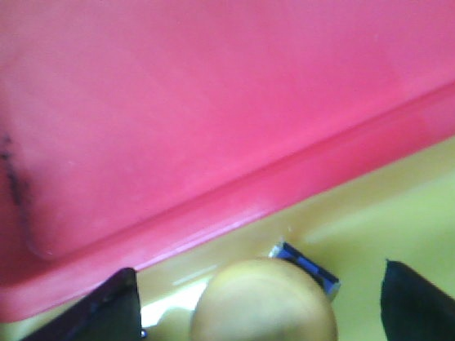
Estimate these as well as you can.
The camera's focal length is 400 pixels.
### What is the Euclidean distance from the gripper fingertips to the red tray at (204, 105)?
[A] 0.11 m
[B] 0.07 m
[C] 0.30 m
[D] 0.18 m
A

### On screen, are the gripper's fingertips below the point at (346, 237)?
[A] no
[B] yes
B

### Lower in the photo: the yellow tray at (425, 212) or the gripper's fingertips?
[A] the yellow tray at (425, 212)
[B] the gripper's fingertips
B

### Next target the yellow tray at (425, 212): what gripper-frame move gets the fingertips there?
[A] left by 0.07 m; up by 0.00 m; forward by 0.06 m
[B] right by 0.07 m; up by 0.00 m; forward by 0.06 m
B

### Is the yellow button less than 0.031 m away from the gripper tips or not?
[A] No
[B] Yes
B

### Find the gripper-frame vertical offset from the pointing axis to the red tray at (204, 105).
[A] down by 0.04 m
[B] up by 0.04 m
B

